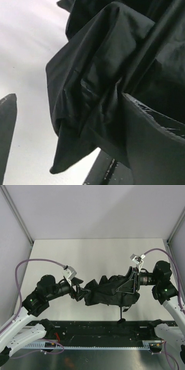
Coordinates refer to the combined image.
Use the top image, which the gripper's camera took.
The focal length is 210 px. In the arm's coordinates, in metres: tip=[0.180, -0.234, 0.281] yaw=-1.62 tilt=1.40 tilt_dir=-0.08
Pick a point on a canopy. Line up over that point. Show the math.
Canopy: pixel (111, 49)
Spot straight below the gripper: (66, 95)
Offset right in the image: about 0.021 m
Offset up in the image: about 0.015 m
Image right, in the arm's axes = (cos(yaw), sin(yaw)) = (cos(-1.62), sin(-1.62)) = (-0.049, -0.999)
Image up, in the arm's axes = (-sin(yaw), cos(yaw)) = (0.999, -0.049)
Move = offset right * image right + offset up * image up = 0.021 * (-0.049, -0.999) + 0.015 * (0.999, -0.049) = (0.014, -0.022) m
New position = tip + move = (0.180, -0.234) + (0.014, -0.022) = (0.194, -0.256) m
Length of the move = sqrt(0.014^2 + (-0.022)^2) = 0.026 m
Lined up before moving (within 0.02 m)? 0.026 >= 0.02, so no
